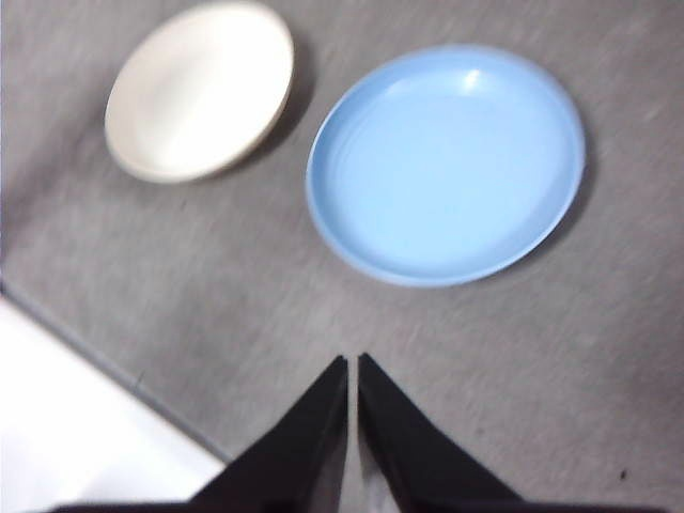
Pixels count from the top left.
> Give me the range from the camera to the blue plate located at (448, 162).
37.4 cm
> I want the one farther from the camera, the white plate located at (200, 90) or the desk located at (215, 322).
The white plate
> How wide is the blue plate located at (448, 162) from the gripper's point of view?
20.3 cm
